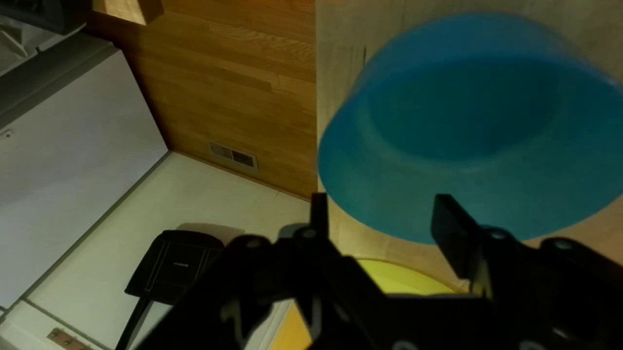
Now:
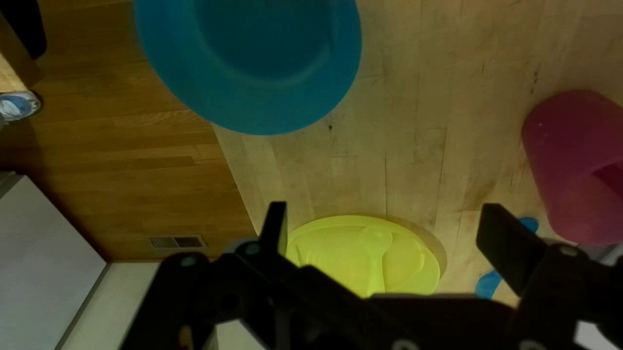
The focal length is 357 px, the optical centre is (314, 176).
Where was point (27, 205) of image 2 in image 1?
[115, 77]
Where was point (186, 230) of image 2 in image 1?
[244, 148]
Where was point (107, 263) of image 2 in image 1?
[168, 150]
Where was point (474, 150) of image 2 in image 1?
hidden
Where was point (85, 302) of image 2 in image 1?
[143, 177]
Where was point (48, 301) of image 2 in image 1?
[114, 167]
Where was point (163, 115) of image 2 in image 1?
[257, 35]
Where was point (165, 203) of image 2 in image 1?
[233, 117]
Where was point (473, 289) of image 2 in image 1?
out of view
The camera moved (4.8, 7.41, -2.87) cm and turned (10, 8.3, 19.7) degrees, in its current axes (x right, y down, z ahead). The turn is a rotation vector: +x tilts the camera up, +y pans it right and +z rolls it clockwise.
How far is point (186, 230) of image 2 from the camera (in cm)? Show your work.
Match in image 1: (244, 148)
Lens distortion: small
Corrected for the turn = (244, 148) rotated by (-10, -8.3, -19.7) degrees = (194, 245)
Shift in y = 245 − 230 = 15 px
Pixels from centre = 245 − 176 = 69 px
Depth = (focal length × move down − pixels from centre × move ahead) ÷ shift = (357 × 7.41 − 69 × (-2.87)) ÷ 15 = (2645.37 − (-198.03)) ÷ 15 = 2843.4 ÷ 15 = 189.6 cm
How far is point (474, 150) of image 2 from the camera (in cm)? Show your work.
Match in image 1: hidden, so can't triangulate
Estimated depth ≈ 28.5 cm
